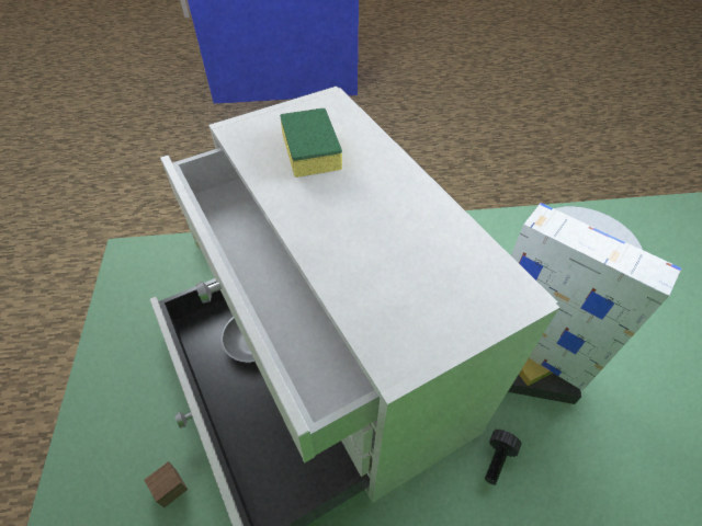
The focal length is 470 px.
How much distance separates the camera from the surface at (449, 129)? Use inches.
98.9
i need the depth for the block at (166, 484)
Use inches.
28.6
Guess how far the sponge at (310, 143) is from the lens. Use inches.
25.0
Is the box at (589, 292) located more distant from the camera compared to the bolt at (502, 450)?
No
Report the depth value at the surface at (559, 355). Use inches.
31.1
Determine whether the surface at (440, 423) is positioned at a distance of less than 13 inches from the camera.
No
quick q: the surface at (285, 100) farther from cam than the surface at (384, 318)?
Yes
